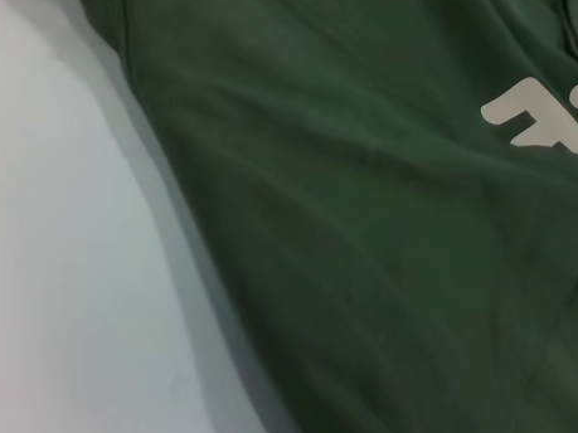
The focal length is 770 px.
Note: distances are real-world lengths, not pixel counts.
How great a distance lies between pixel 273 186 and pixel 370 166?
0.138 feet

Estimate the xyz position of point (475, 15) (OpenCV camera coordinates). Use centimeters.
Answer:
(8.6, -9.3, 35.5)

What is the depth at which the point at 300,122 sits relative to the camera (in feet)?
0.858

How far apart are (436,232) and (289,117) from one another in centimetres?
6.3

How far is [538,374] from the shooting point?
9.36 inches

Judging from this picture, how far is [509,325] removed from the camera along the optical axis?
244 millimetres

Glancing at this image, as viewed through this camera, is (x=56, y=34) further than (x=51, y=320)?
Yes

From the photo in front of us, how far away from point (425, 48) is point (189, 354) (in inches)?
7.69

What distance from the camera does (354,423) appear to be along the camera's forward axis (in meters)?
0.199

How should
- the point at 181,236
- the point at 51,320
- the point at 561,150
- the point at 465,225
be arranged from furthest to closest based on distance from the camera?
the point at 561,150 → the point at 465,225 → the point at 181,236 → the point at 51,320

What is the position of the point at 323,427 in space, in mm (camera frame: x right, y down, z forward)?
(9, 55, 198)

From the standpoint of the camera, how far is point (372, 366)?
8.25 inches

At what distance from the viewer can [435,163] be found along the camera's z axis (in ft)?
0.903

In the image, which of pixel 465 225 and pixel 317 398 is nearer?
pixel 317 398

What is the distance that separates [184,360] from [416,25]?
209 mm

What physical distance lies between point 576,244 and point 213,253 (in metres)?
0.140

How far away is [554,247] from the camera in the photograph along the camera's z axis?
10.79 inches

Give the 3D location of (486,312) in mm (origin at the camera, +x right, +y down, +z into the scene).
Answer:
(63, 31, 243)

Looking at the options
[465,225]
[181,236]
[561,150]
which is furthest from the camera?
[561,150]

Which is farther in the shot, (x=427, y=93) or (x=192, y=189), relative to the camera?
(x=427, y=93)

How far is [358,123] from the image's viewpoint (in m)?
0.275

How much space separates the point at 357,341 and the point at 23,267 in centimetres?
8.9

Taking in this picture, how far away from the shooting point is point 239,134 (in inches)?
9.68
